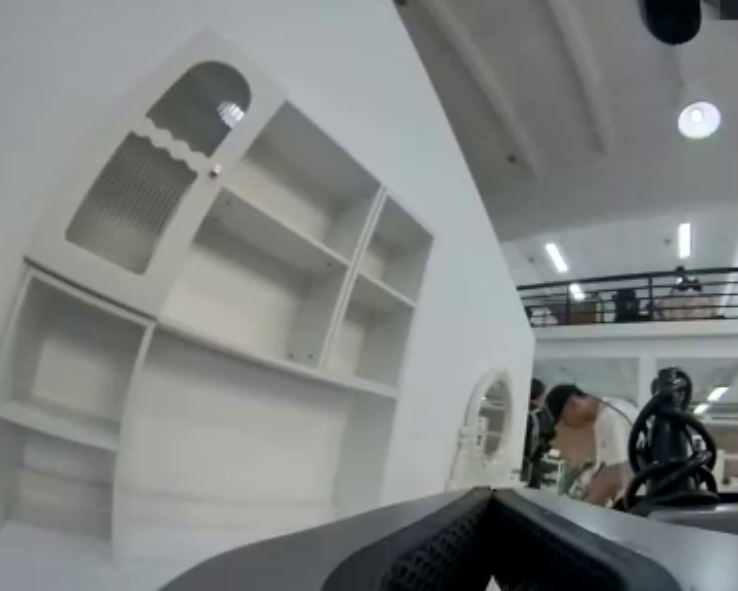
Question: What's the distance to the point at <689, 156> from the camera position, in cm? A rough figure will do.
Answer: Depth: 288 centimetres.

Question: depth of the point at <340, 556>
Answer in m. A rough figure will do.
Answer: Maybe 0.06 metres.

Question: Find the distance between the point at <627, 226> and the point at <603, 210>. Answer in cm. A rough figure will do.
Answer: Around 62 centimetres.

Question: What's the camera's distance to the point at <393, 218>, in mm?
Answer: Approximately 1128 millimetres.

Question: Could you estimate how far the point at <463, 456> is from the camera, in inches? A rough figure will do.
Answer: 56 inches from the camera.

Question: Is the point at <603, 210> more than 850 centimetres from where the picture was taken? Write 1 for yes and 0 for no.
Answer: 0

